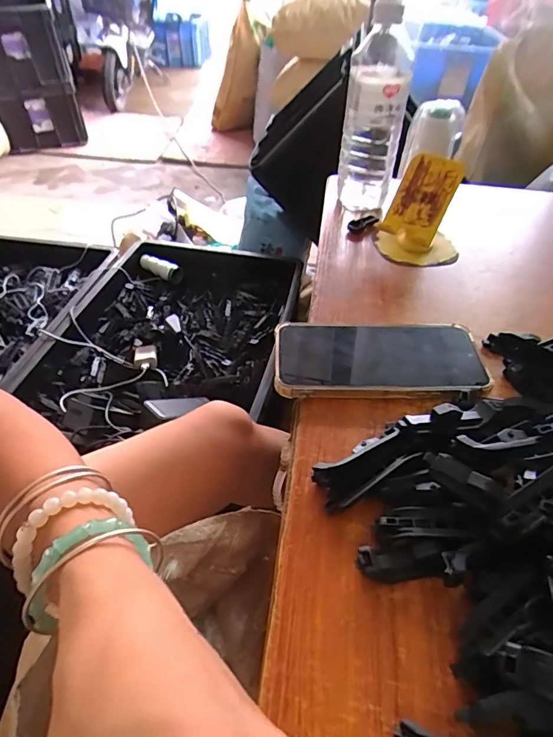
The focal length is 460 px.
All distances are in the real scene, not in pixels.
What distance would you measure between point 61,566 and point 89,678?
2.17 inches

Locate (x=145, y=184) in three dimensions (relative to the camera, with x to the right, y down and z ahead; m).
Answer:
(-0.621, -0.872, 2.169)

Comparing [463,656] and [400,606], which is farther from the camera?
[400,606]

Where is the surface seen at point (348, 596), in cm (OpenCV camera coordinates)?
(3.9, 12.5, 25.0)

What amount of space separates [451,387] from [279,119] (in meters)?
0.990

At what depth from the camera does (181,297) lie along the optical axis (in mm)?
1029

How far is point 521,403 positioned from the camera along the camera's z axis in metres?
0.328

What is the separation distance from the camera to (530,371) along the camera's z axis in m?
0.353

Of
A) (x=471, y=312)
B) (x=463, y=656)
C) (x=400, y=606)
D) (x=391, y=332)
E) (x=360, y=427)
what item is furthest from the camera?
(x=471, y=312)

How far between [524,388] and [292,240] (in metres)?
0.853

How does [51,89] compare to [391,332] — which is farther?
[51,89]

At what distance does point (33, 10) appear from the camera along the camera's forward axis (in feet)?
7.120

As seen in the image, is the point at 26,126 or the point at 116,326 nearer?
the point at 116,326

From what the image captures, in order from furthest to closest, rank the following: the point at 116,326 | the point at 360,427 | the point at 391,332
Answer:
the point at 116,326, the point at 391,332, the point at 360,427

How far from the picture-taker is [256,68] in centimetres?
233.9

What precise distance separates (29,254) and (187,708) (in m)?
1.186

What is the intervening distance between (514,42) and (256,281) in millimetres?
1000

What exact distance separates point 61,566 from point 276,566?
12.0 cm

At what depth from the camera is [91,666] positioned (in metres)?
0.140

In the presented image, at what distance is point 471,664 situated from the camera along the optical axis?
222 mm

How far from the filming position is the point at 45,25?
216.9 centimetres

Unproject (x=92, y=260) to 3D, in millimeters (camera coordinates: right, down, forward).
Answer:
(-432, -252, 1074)

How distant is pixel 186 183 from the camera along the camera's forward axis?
2175 millimetres
